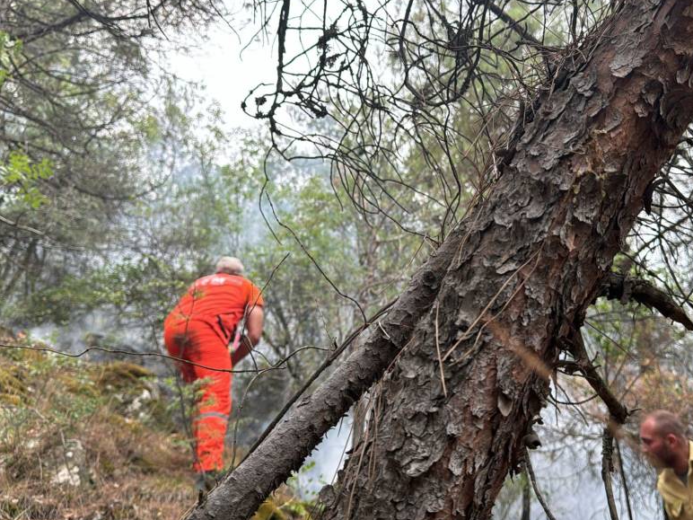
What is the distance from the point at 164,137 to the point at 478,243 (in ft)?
31.3

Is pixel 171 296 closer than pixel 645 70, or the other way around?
pixel 645 70

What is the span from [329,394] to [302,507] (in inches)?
121

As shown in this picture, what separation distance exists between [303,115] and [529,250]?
23.8 ft

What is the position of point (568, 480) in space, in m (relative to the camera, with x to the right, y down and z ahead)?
(3.21, 3.19, 7.17)

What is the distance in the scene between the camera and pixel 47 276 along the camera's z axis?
10771mm

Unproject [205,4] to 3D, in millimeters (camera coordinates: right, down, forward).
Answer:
(-984, -1796, 3740)

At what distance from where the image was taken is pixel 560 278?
3.51 feet

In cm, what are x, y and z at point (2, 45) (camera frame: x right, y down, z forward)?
(-235, -147, 377)

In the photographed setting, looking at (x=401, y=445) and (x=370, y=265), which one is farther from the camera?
(x=370, y=265)

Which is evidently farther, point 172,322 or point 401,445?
point 172,322

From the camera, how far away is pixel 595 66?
3.91ft

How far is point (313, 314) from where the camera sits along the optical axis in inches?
376

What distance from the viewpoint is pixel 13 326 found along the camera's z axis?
9831mm

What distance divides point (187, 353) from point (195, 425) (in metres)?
0.67

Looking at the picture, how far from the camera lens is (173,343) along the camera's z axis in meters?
4.48

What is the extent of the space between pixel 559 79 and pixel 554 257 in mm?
503

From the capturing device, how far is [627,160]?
1.12 meters

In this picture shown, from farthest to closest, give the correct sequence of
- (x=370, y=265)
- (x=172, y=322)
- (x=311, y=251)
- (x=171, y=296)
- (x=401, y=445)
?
(x=171, y=296)
(x=311, y=251)
(x=370, y=265)
(x=172, y=322)
(x=401, y=445)

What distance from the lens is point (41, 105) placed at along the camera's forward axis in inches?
303

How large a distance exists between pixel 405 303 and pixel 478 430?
1.20 feet

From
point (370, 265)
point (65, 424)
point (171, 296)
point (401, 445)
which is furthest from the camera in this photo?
point (171, 296)

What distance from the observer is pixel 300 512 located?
12.8 feet
